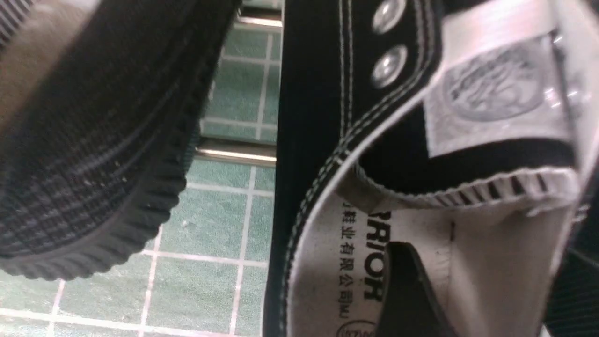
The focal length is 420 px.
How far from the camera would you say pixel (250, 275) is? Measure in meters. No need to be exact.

Around 0.23 meters.

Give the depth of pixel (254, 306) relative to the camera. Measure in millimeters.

Around 233 millimeters.

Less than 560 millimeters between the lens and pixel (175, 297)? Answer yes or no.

Yes.

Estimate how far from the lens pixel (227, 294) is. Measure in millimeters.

Around 234 millimeters.

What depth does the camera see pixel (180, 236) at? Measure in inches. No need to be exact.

Around 9 inches.

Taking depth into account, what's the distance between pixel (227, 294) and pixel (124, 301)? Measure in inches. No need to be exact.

Around 2 inches.

